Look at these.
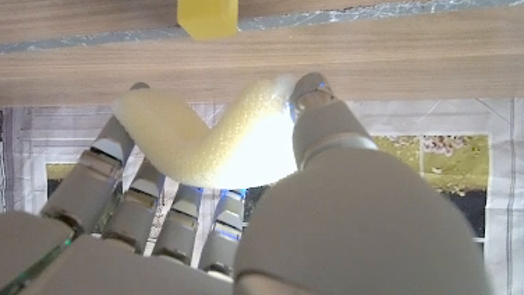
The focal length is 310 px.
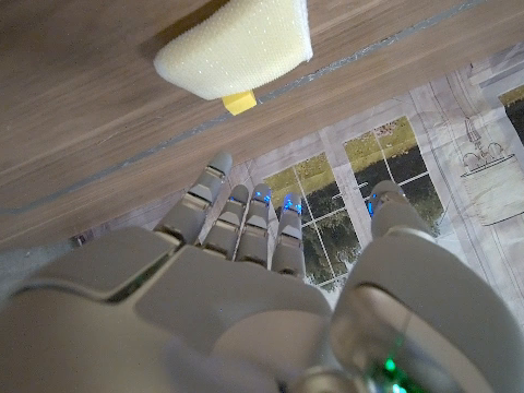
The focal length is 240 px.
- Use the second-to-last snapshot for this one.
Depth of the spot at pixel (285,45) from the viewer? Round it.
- 27 centimetres.
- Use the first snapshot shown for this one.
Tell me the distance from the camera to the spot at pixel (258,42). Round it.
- 26 centimetres from the camera.
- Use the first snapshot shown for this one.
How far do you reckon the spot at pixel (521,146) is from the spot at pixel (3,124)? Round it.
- Around 80 centimetres.
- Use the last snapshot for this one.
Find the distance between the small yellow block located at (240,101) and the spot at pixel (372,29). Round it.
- They're about 15 centimetres apart.
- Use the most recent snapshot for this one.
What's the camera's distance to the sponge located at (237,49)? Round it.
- The depth is 16 centimetres.
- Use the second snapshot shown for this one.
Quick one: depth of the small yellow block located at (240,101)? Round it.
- I'd estimate 22 centimetres.
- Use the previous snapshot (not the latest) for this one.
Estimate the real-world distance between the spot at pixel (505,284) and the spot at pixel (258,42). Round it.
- About 43 centimetres, straight-line.
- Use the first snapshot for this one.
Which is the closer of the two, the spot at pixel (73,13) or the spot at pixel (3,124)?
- That's the spot at pixel (73,13).
